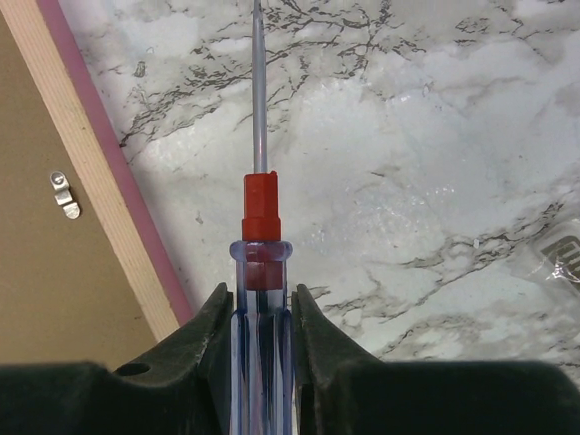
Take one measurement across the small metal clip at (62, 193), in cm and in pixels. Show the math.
Actual size ≈ 2.4 cm
Endpoints: (53, 172), (74, 218)
Size in pixels = sqrt((74 - 53)^2 + (218 - 172)^2) = 51 px
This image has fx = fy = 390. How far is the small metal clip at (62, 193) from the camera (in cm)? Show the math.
Distance from the camera = focal length * actual size / size in pixels = 390 * 2.4 / 51 = 18.4 cm
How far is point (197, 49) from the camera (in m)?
0.178
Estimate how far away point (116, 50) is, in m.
0.178
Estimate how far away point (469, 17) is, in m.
0.172
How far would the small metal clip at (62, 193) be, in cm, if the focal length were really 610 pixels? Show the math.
Distance from the camera = focal length * actual size / size in pixels = 610 * 2.4 / 51 = 28.7 cm
